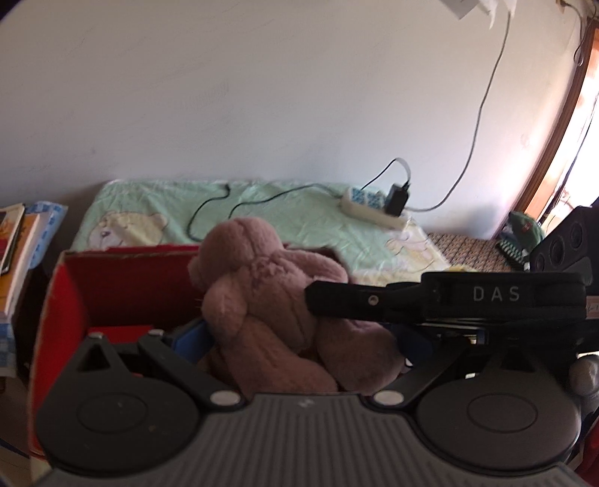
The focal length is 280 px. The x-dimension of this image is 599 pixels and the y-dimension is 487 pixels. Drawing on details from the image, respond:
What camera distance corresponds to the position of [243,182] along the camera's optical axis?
25.13 inches

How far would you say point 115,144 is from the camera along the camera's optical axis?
0.466m

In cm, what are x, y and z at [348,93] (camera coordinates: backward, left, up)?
(-58.2, -9.4, 37.0)

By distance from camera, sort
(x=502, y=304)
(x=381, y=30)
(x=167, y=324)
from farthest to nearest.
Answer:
1. (x=381, y=30)
2. (x=167, y=324)
3. (x=502, y=304)

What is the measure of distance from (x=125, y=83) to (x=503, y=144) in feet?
4.093

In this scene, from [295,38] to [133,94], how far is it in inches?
13.92

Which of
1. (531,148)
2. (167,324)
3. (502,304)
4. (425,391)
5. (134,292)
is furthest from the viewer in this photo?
(531,148)

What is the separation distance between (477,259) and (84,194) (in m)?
1.279

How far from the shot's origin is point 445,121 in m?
0.719

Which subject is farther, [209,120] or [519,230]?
[519,230]

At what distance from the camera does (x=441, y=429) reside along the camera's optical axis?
0.045 meters

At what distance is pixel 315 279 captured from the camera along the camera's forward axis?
15.3cm

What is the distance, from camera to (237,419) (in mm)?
52

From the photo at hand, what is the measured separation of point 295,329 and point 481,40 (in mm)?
947

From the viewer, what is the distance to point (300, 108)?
1.887 feet

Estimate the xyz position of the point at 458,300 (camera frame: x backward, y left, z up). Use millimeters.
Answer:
(-97, -59, -20)

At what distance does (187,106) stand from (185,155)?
11.5cm

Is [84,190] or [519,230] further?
[519,230]

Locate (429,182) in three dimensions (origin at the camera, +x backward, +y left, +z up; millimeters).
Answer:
(-871, -412, 227)

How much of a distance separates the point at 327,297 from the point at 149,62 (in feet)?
1.851

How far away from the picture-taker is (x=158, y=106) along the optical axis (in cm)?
45.9

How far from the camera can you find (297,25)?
1.435 ft

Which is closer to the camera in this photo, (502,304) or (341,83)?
(502,304)
